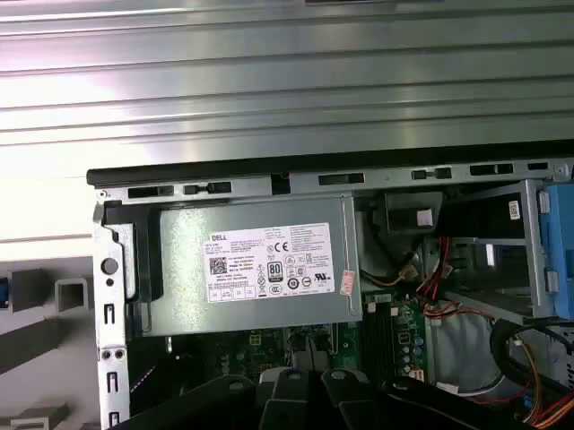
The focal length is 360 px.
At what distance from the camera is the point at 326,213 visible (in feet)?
0.712

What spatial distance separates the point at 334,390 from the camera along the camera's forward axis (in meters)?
0.108

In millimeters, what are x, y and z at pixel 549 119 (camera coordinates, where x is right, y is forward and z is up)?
(289, 386, 110)

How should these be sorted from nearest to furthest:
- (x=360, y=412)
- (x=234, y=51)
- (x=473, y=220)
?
(x=360, y=412) → (x=473, y=220) → (x=234, y=51)

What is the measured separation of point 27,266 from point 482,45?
54.3 centimetres

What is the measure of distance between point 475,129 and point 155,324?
37.0 centimetres

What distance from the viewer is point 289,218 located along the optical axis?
216 millimetres

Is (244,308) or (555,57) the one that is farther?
(555,57)

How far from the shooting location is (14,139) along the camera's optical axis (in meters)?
0.375

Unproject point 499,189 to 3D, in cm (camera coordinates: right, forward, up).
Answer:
(15.0, 24.8, 2.1)

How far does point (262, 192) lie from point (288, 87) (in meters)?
0.217

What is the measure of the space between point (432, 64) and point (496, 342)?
0.290m

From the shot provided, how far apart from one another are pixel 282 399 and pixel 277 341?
10.19 inches

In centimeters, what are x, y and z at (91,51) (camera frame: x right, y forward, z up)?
(-21.3, 38.1, 18.3)

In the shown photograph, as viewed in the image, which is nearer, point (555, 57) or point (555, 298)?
point (555, 298)

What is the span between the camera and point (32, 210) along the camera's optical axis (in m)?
0.371

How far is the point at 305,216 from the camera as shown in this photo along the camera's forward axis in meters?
0.216

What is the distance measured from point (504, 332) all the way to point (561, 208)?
0.139 m

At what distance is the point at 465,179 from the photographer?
212mm

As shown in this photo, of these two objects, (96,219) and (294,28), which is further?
(294,28)

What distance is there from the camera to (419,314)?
357mm

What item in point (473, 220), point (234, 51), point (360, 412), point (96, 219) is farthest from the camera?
point (234, 51)

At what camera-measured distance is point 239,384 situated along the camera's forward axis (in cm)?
10.8
